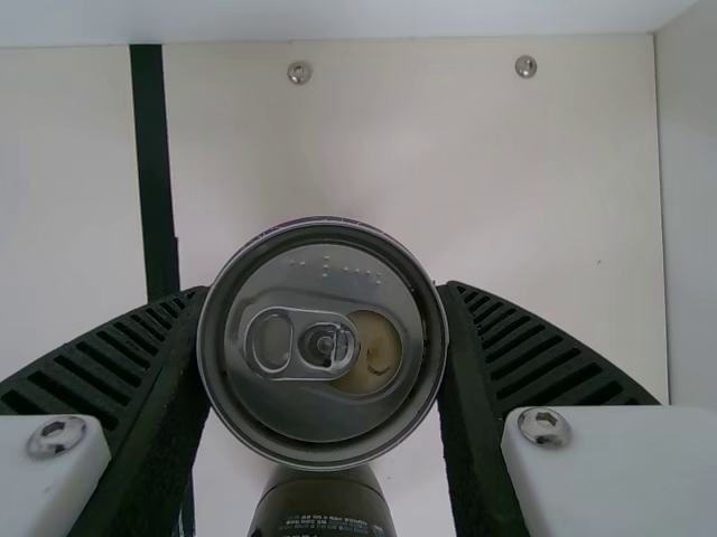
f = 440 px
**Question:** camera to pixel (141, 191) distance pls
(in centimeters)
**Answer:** Around 25.6 cm.

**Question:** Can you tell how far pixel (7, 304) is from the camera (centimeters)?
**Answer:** Around 25.2 cm.

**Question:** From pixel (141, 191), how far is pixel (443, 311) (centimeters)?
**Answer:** Around 22.2 cm.

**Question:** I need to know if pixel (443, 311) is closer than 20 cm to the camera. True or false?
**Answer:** True.

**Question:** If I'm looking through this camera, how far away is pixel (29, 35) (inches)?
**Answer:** Around 9.4 in.

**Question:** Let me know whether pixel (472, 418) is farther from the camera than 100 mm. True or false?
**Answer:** False.

